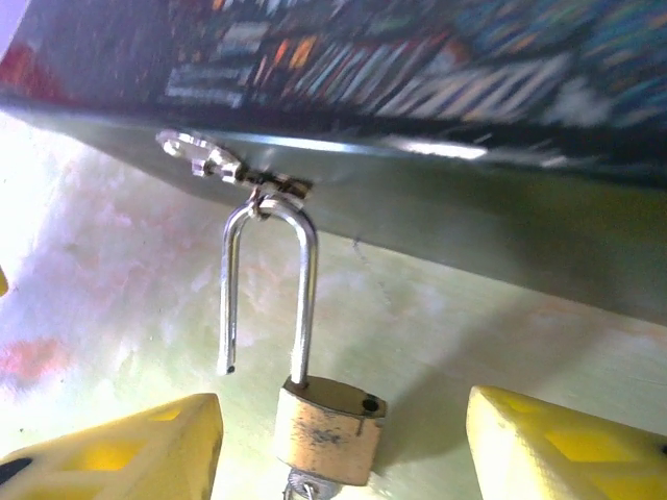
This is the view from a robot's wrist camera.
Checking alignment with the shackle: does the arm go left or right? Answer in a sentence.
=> In the photo, the shackle is found to the left of the gripper.
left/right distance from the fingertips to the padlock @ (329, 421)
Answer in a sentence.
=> The left/right gap between the gripper fingers and the padlock @ (329, 421) measures 4mm left.
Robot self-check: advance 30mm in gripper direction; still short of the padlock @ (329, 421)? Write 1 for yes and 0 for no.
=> 0
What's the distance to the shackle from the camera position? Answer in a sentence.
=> The distance between the lens and the shackle is 94mm.
